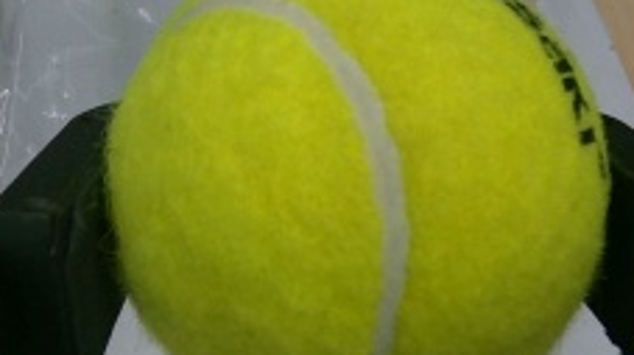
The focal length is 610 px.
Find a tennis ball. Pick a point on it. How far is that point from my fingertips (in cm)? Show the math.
Where the fingertips would meet: pixel (337, 141), depth ~ 11.2 cm
Tennis ball: pixel (358, 157), depth ~ 6.2 cm
Forward = object depth - fingertip depth = 6.2 - 11.2 = -5.0 cm
Right of the fingertips ~ -0.2 cm
Down from the fingertips ~ -0.1 cm
Straight-line distance = sqrt(forward**2 + right**2 + down**2) = sqrt((-5.0)**2 + (-0.2)**2 + (-0.1)**2) = 5.0 cm
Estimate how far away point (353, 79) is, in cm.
6.4
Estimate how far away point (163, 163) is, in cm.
6.9
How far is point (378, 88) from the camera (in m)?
0.064
